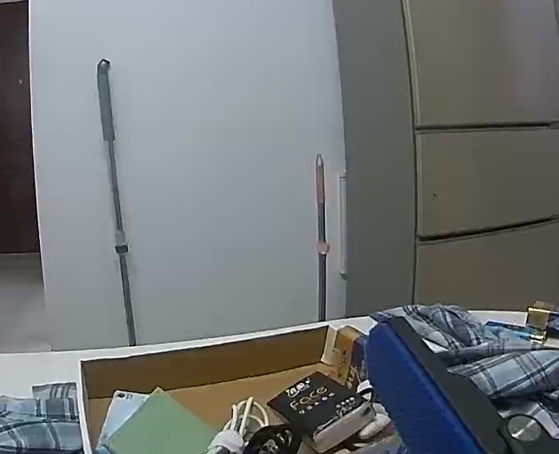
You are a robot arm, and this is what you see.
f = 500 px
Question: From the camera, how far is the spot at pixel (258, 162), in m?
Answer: 1.53 m.

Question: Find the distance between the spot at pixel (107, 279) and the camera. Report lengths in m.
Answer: 1.45 m.

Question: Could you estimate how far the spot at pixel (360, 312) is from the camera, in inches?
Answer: 61 in.

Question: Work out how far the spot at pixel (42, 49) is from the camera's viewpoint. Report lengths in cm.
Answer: 130 cm.

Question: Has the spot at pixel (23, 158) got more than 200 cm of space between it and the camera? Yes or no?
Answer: Yes.

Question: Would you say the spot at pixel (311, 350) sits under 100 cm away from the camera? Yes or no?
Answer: Yes.

